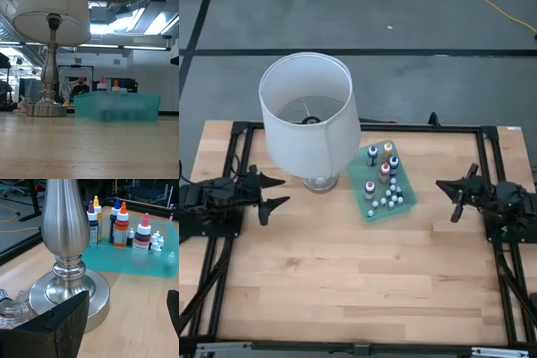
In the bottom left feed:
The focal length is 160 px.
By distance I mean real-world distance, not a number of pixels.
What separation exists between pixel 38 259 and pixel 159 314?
0.293 metres

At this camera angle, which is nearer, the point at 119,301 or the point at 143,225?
the point at 119,301

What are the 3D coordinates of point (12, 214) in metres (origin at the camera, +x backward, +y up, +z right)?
(-3.034, 0.944, -1.310)

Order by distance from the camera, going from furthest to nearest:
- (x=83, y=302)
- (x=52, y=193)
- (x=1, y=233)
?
(x=1, y=233)
(x=52, y=193)
(x=83, y=302)

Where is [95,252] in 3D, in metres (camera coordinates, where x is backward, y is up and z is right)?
(-0.334, 0.033, 0.014)

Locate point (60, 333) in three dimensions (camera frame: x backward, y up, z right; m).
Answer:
(-0.063, -0.025, -0.011)

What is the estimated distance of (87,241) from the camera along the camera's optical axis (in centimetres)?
20.6

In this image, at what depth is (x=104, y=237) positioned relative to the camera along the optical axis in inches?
19.19

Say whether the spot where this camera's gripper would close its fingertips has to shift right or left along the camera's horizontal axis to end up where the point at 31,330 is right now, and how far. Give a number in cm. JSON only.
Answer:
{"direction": "left", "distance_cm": 4.8}

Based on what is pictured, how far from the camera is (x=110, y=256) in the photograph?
0.333 meters

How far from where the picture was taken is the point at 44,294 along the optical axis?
260 mm

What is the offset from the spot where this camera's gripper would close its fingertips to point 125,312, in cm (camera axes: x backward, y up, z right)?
(-16.4, -5.5, 3.4)

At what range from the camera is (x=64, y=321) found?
0.066 meters

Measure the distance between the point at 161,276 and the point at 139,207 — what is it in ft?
1.623

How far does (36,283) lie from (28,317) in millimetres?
70

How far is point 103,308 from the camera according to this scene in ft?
0.798

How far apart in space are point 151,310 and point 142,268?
9.8 centimetres

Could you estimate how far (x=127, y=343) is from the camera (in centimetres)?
22.6

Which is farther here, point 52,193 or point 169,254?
point 169,254

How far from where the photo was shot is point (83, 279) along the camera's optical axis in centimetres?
24.9

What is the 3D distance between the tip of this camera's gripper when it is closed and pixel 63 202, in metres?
0.126

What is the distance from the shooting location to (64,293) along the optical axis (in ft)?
0.782

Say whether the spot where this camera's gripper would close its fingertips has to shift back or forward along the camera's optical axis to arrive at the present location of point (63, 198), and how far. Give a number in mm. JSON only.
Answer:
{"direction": "forward", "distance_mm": 68}

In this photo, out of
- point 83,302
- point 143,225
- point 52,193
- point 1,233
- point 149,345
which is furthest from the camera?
point 1,233

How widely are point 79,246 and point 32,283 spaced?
17.6 centimetres

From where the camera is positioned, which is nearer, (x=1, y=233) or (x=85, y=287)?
(x=85, y=287)

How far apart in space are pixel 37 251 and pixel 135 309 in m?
0.285
